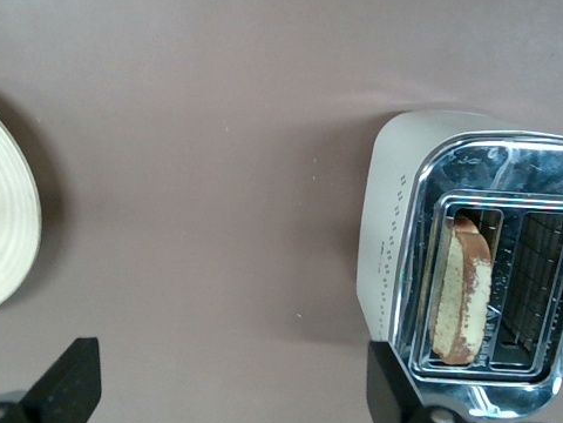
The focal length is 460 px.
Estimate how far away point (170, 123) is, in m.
0.506
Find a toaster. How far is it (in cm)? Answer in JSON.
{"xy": [535, 189], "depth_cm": 33.5}
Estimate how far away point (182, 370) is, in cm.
58.2
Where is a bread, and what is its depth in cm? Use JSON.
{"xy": [459, 306], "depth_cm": 33.8}
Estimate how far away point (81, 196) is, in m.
0.529
